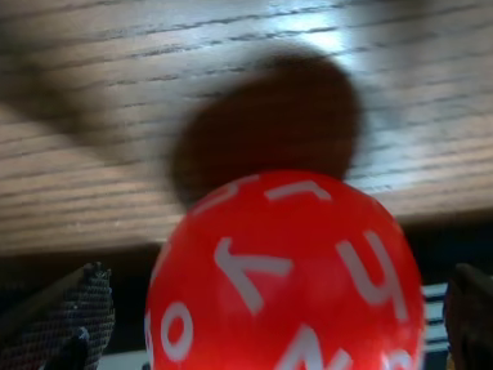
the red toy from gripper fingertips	2 cm
